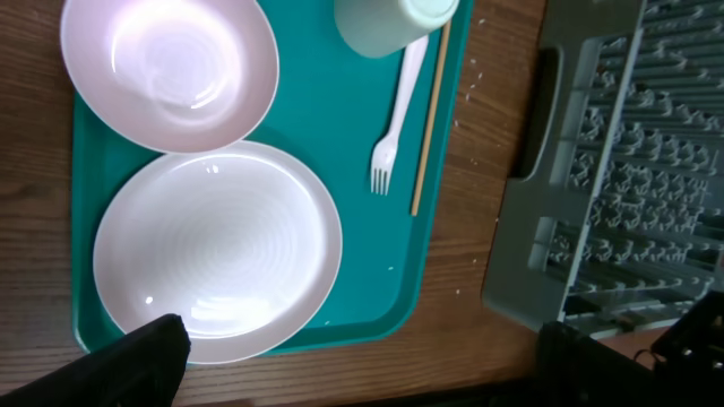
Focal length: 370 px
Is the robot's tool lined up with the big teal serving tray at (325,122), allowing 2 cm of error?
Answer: no
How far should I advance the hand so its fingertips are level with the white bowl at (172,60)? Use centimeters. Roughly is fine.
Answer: 20
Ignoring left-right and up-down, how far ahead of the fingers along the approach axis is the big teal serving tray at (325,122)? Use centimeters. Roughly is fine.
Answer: 25
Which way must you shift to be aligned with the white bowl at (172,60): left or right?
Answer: left
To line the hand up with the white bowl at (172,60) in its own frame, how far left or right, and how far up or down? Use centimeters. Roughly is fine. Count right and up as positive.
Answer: [-13, 5]
